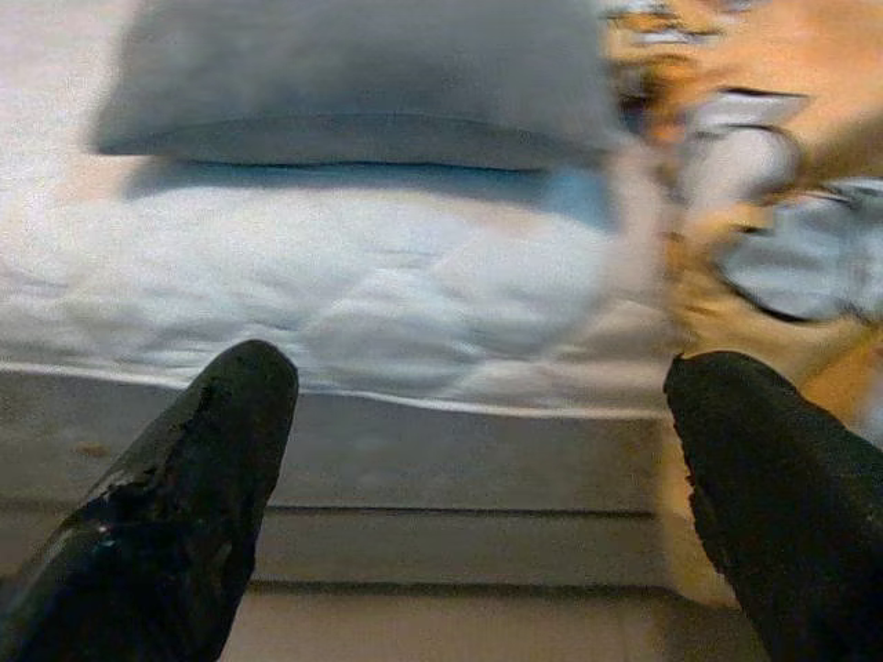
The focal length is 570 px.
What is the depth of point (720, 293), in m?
0.31
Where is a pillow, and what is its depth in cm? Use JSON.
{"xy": [486, 83], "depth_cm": 35.7}
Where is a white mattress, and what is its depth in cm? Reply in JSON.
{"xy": [449, 288], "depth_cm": 38.8}
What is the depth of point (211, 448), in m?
0.07
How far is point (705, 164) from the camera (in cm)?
34.7
